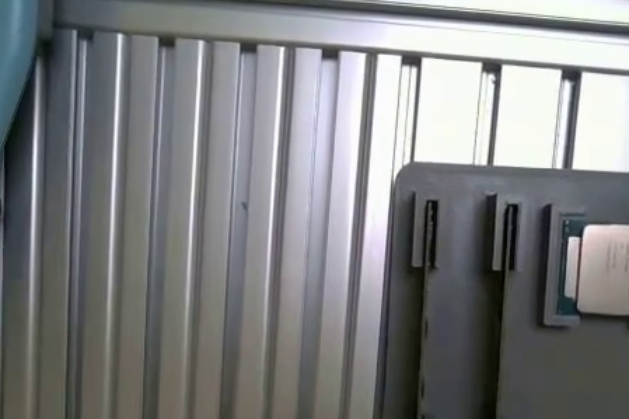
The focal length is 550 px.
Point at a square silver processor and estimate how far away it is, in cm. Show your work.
Location: (619, 255)
Endpoints: (615, 314), (622, 226)
Apparent size = √((622 - 615)² + (314 - 226)²) = 88 px
True size ≈ 4.1 cm
Depth = focal length · true size / apparent size = 550 · 4.1 / 88 = 25.6 cm
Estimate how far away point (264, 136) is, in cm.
27.4
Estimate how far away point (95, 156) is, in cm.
27.3
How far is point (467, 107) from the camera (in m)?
0.273
